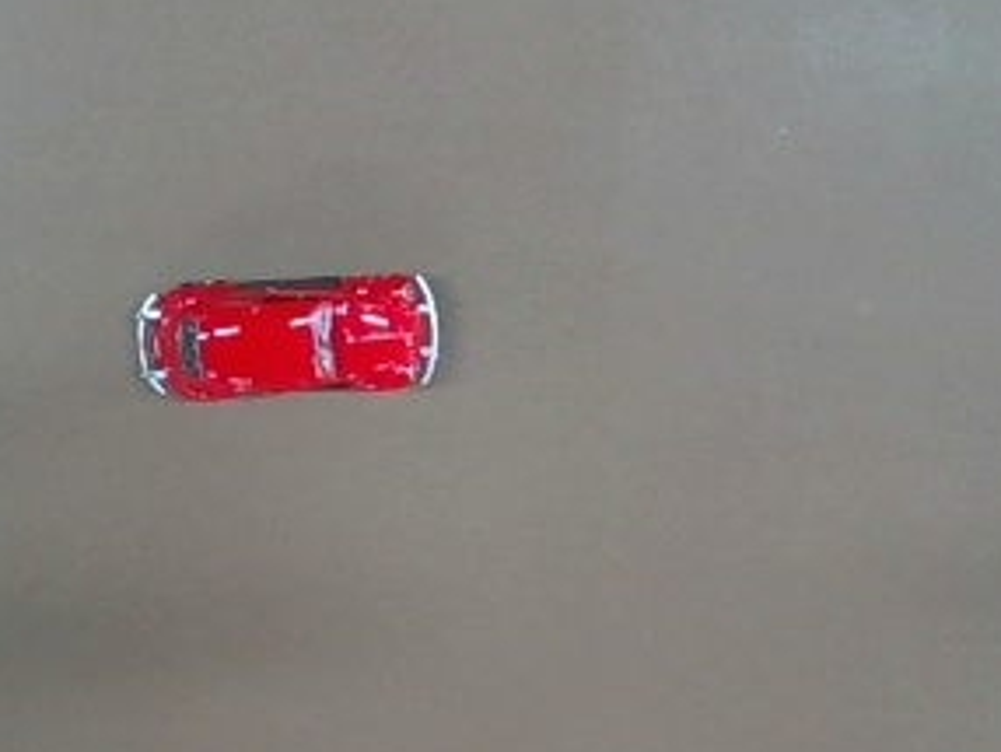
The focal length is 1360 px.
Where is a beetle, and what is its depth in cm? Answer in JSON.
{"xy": [288, 341], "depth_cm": 50.3}
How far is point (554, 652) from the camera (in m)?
0.570
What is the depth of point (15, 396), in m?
0.542
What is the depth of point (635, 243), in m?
0.532
